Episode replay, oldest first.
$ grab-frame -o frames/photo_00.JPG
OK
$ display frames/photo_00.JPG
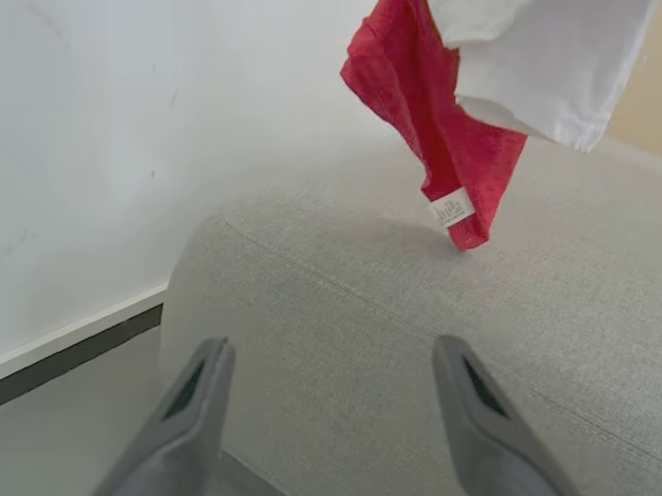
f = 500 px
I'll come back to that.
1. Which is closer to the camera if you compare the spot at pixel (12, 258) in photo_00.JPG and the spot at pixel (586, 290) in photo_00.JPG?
the spot at pixel (586, 290) in photo_00.JPG
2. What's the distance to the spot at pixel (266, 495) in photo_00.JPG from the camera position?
48.6 cm
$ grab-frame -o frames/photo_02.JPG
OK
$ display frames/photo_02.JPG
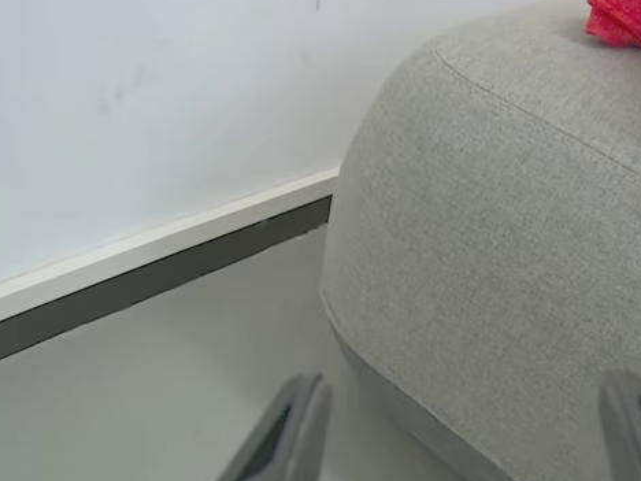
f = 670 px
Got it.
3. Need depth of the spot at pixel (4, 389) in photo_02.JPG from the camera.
58.7 cm
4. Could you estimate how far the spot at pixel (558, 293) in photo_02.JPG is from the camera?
36.1 cm
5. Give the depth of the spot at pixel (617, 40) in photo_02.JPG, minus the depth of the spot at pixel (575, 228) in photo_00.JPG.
-11.7 cm
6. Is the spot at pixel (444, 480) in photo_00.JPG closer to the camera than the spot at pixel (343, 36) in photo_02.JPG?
yes
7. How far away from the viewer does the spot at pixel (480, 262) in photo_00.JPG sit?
42.4 cm
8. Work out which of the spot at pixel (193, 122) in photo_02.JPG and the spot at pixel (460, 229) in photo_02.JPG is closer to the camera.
the spot at pixel (460, 229) in photo_02.JPG
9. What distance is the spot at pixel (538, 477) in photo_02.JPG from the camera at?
40.7 cm
